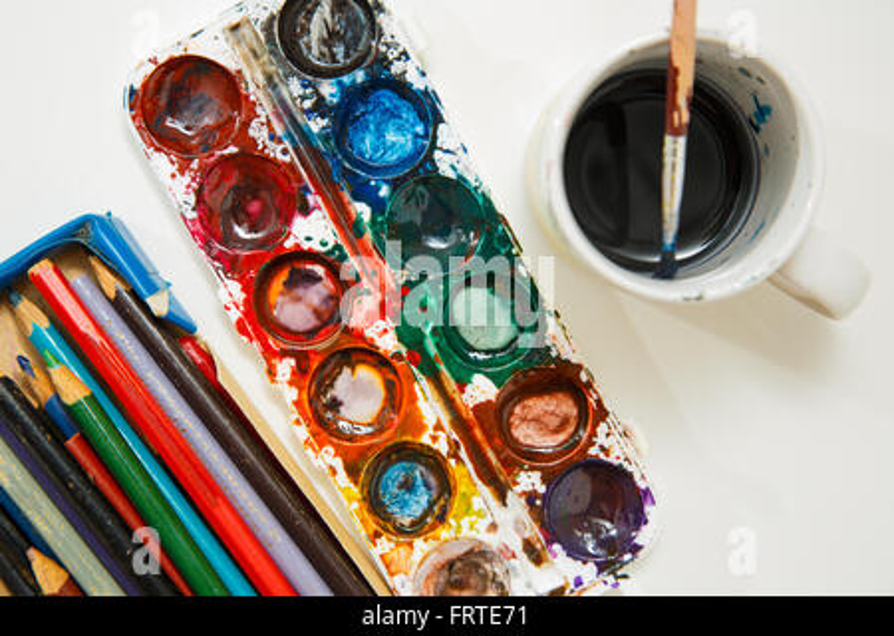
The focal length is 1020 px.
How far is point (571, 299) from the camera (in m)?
0.286
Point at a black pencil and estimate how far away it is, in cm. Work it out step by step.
Pixel: (239, 442)
Endpoints: (92, 259), (358, 593)
Size in the image = √((358 - 92)² + (593 - 259)²) = 427 px
Real size ≈ 11.6 cm
Distance = focal length × real size / size in the image = 1020 × 11.6 / 427 = 27.7 cm
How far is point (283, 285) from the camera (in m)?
0.282
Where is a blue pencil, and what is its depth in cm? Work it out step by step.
Pixel: (138, 448)
Endpoints: (14, 293), (253, 595)
Size in the image = √((253 - 14)² + (595 - 293)²) = 385 px
Real size ≈ 10.4 cm
Distance = focal length × real size / size in the image = 1020 × 10.4 / 385 = 27.6 cm
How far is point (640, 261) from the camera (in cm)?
26.4
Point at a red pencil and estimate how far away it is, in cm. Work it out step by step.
Pixel: (157, 432)
Endpoints: (38, 265), (281, 595)
Size in the image = √((281 - 38)² + (595 - 265)²) = 410 px
Real size ≈ 11.0 cm
Distance = focal length × real size / size in the image = 1020 × 11.0 / 410 = 27.4 cm
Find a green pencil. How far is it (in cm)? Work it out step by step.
Pixel: (134, 479)
Endpoints: (48, 356), (215, 595)
Size in the image = √((215 - 48)² + (595 - 356)²) = 292 px
Real size ≈ 7.8 cm
Distance = focal length × real size / size in the image = 1020 × 7.8 / 292 = 27.2 cm
